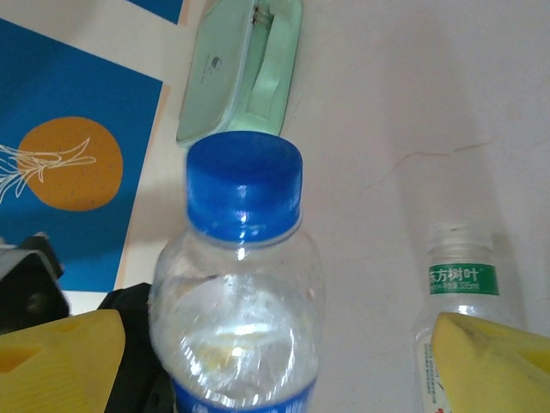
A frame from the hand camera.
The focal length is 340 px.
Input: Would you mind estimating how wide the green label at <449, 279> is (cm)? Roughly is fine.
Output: The green label at <449, 279>: about 2 centimeters.
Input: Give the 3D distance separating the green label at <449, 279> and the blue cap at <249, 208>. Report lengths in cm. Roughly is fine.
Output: approx 19 centimeters
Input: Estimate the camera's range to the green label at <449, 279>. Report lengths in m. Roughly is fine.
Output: The camera is 0.21 meters from the green label at <449, 279>.
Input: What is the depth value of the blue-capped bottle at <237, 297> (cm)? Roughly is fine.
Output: That's 8 centimeters.
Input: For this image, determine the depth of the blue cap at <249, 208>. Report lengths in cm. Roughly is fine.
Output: Depth: 8 centimeters.
